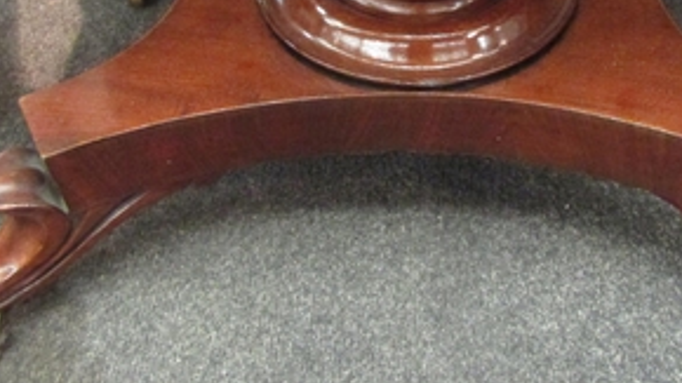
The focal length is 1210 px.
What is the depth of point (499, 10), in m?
0.865
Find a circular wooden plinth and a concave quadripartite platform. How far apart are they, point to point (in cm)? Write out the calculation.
Circular wooden plinth: pixel (417, 10), depth ≈ 85.7 cm
Concave quadripartite platform: pixel (509, 113), depth ≈ 83.7 cm
Offset across the image ≈ 9.6 cm
Depth offset = 85.7 − 83.7 = 2.0 cm
Total distance = √(offset across the image² + depth offset²) = √(9.6² + 2.0²) = 9.8 cm
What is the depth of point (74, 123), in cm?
82.3
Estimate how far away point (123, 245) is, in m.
0.938
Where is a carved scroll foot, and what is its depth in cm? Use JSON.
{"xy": [1, 252], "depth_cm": 84.0}
